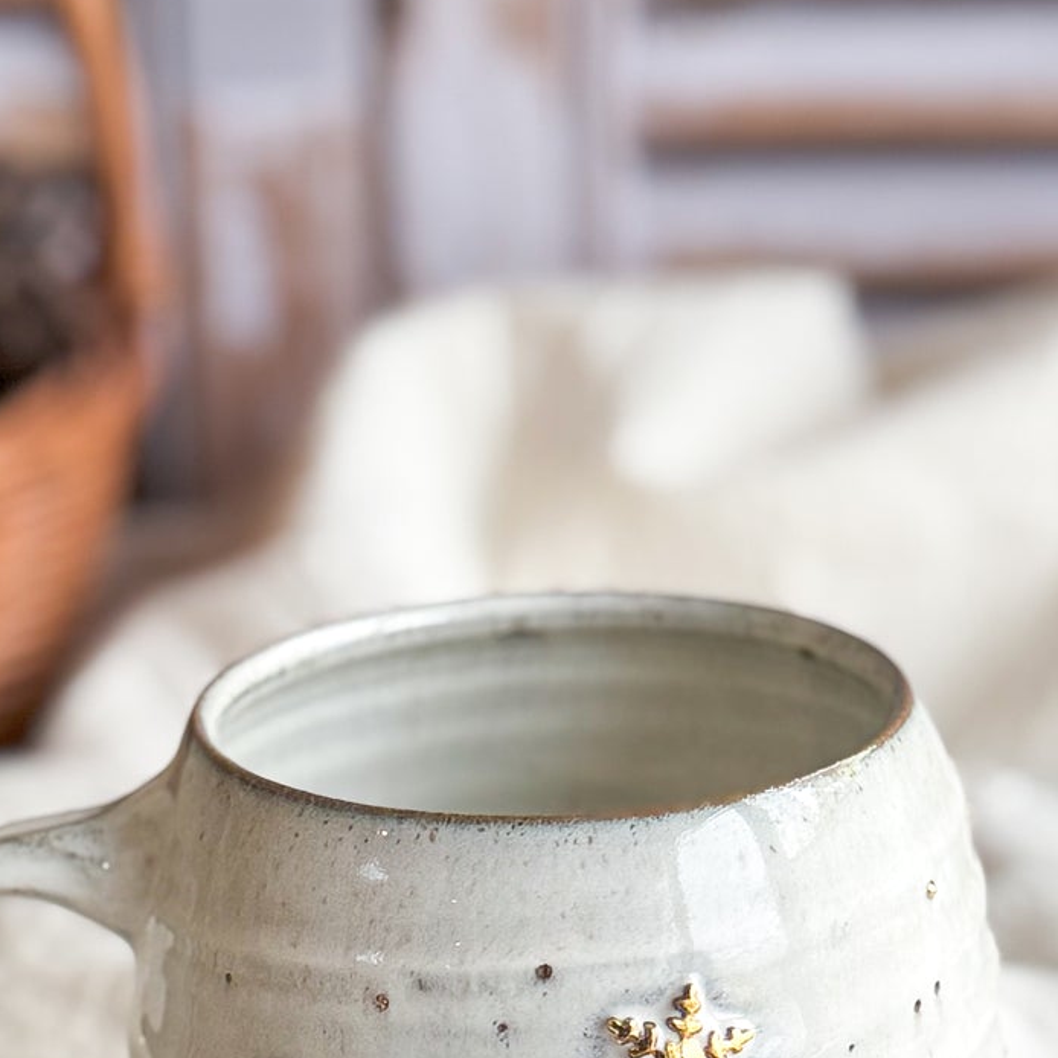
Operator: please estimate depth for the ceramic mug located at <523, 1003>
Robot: approximately 40.3 centimetres
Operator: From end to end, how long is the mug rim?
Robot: approximately 8.6 centimetres
